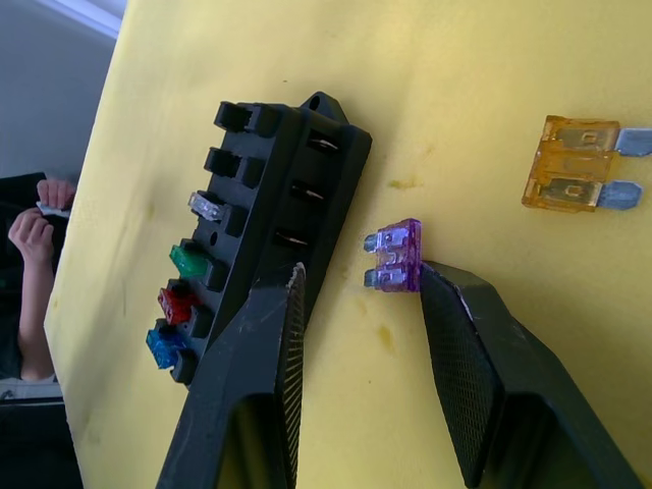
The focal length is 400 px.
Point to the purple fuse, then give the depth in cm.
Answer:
(396, 257), 10.2 cm

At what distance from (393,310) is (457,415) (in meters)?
0.035

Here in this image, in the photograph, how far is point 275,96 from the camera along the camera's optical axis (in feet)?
0.553

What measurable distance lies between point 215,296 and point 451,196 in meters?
0.075

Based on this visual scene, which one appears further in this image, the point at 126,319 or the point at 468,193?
the point at 126,319

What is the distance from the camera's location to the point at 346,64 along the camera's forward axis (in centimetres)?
13.7

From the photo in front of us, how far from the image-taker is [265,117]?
0.366 feet

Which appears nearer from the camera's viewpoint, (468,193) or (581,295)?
(581,295)

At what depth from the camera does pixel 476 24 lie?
10.0cm

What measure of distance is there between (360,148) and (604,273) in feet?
0.230

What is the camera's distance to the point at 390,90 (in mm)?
120

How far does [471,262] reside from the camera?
0.090m

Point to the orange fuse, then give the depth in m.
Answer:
[574,163], 0.076 m

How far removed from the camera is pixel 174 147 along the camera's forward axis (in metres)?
0.252

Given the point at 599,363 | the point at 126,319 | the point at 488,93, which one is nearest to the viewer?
the point at 599,363

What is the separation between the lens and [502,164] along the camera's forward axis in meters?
0.089

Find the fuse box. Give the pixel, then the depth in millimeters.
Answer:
[255,219], 115 millimeters

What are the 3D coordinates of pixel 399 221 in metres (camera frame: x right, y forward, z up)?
(0.019, 0.104, 0.006)

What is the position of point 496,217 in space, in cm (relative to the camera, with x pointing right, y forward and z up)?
(3.8, 8.8, 0.6)

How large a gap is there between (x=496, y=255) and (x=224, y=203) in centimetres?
8.2
